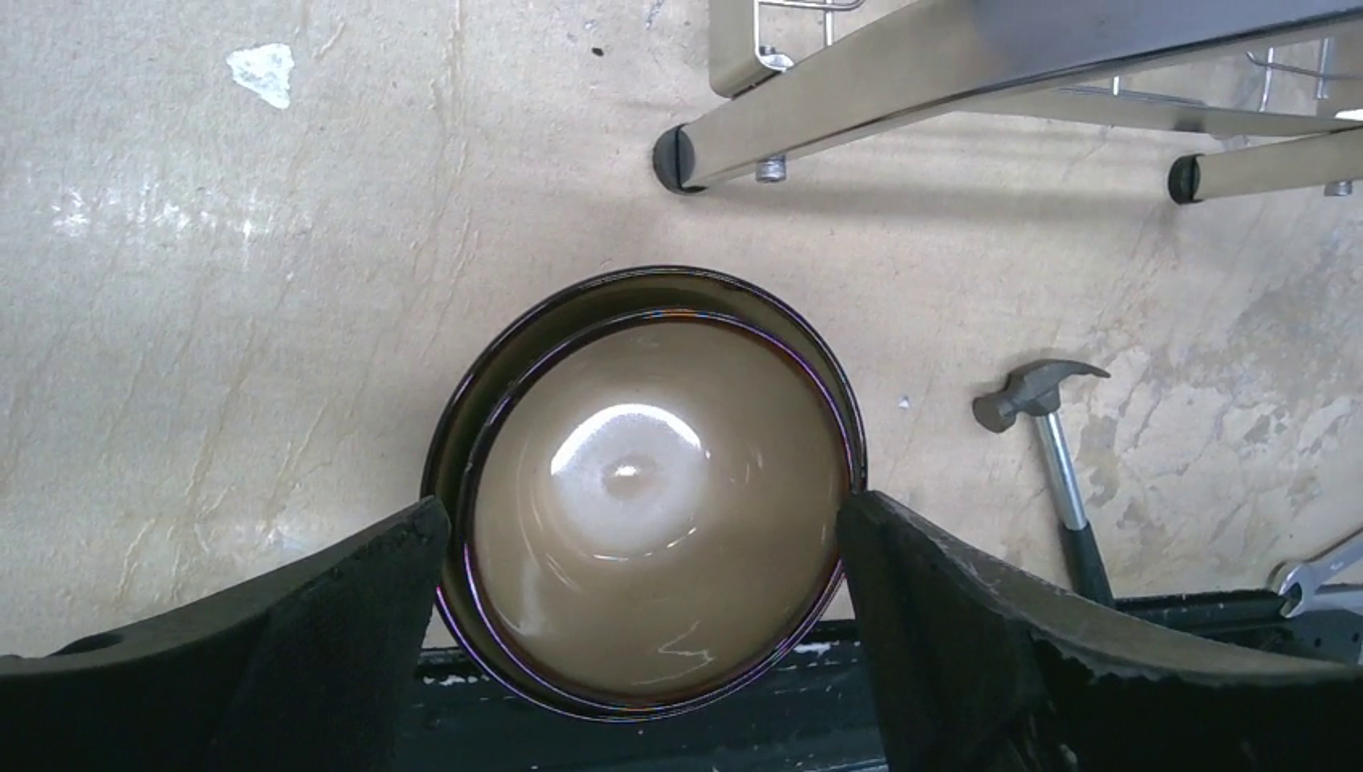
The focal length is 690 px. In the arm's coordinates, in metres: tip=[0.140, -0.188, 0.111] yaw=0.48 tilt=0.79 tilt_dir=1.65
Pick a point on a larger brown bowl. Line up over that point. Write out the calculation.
Larger brown bowl: at (640, 317)
Spot straight below the gripper: (580, 446)
Error right in the picture ≈ 0.008 m
Error up in the picture ≈ 0.040 m
Picture right, in the arm's axes = (cos(yaw), sin(yaw)) = (cos(0.48), sin(0.48)) = (0.887, 0.462)
Picture up, in the arm's axes = (-sin(yaw), cos(yaw)) = (-0.462, 0.887)
Move = error right × picture right + error up × picture up = 0.008 × (0.887, 0.462) + 0.040 × (-0.462, 0.887) = (-0.011, 0.039) m
Target = tip + move = (0.140, -0.188) + (-0.011, 0.039) = (0.129, -0.149) m
Distance to move = √((-0.011)² + 0.039²) = 0.041 m
Lined up before moving (within 0.02 m)? 0.041 ≥ 0.02, so no
